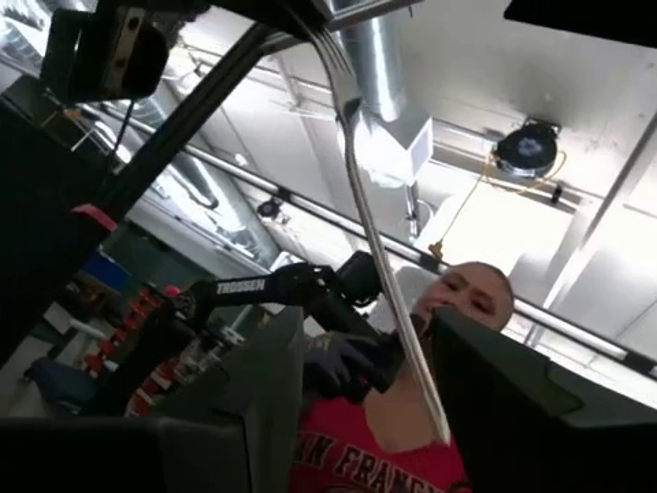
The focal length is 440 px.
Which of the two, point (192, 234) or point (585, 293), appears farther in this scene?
point (192, 234)

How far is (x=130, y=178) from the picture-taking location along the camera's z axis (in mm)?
572

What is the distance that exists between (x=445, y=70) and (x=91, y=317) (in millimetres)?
2977

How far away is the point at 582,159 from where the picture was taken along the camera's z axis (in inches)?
93.18

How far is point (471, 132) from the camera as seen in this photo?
265.9 centimetres

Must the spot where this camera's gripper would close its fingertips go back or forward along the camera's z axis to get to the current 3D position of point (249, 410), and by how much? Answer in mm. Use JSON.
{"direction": "back", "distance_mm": 48}

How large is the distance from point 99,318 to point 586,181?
340.9 centimetres

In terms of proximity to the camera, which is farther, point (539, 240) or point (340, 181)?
point (340, 181)

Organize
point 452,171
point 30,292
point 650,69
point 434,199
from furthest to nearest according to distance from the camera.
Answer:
point 434,199 > point 452,171 > point 650,69 > point 30,292

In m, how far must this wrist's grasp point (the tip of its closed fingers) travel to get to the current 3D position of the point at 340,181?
3.945

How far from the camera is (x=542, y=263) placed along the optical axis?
2981 mm

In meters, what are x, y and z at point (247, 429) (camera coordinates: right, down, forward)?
(-0.011, 0.025, 0.060)

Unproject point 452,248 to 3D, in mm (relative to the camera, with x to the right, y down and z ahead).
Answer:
(770, 14, 2772)

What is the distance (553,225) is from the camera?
2.672m

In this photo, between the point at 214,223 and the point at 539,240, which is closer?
the point at 539,240

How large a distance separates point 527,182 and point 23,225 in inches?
120.52

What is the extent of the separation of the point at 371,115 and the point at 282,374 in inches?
100.16

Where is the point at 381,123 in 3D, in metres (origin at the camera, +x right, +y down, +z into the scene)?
(0.295, -0.686, 2.498)

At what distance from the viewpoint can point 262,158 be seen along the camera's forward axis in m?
4.461

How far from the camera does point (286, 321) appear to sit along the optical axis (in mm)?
96

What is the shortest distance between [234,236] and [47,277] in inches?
183.68

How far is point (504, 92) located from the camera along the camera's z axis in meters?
2.302

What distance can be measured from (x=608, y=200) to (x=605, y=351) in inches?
31.31

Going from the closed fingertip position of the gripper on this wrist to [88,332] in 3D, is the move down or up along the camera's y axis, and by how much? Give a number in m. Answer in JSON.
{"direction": "down", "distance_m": 0.581}

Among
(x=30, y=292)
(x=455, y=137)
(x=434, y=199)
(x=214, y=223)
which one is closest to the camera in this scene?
(x=30, y=292)

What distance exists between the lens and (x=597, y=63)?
192.1cm

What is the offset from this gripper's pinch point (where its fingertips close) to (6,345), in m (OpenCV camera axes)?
(-0.384, 0.095, 0.395)
